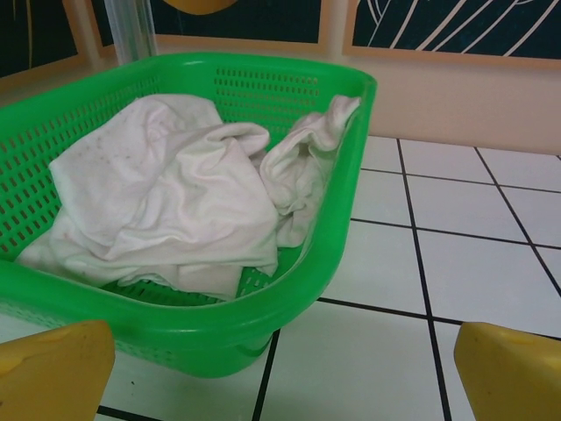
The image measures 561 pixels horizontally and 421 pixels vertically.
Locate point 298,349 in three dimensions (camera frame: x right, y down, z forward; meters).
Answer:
(0.012, 0.084, 0.213)

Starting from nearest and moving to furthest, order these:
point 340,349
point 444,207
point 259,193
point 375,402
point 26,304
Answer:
1. point 26,304
2. point 375,402
3. point 340,349
4. point 259,193
5. point 444,207

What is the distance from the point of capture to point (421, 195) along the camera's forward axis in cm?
35.8

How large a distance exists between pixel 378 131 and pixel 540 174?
195 millimetres

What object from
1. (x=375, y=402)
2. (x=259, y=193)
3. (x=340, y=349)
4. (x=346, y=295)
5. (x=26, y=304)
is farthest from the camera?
(x=259, y=193)

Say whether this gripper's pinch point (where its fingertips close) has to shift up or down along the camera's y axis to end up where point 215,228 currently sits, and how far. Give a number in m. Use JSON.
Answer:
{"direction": "up", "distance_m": 0.022}

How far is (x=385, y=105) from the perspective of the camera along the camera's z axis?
44.9 cm

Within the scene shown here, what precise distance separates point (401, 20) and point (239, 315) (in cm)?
40.5

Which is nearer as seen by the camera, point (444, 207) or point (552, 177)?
point (444, 207)

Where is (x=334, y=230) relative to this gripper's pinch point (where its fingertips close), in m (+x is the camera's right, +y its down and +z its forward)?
(0.023, -0.026, 0.062)

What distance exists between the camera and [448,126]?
1.473ft

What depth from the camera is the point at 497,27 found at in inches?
14.95

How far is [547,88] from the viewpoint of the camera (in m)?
0.402

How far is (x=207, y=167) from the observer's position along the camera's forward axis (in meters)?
0.276

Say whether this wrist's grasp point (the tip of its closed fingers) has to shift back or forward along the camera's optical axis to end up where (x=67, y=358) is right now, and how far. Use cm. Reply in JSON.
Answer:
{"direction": "back", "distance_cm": 1.8}

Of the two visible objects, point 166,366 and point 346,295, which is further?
point 346,295

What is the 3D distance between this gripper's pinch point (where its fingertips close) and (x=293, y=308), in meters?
0.032

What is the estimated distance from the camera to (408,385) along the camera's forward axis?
0.195m

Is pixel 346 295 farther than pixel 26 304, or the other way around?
pixel 346 295

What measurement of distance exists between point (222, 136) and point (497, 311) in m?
0.248

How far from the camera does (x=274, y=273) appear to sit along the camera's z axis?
10.11 inches

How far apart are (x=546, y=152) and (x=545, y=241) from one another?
0.206 metres

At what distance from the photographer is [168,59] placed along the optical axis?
0.401 metres

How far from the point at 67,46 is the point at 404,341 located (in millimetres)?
420

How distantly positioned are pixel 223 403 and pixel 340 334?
82 millimetres

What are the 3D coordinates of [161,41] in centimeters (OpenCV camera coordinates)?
(-15.5, -22.6, 45.4)

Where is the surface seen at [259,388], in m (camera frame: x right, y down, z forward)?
(-0.011, 0.098, 0.192)
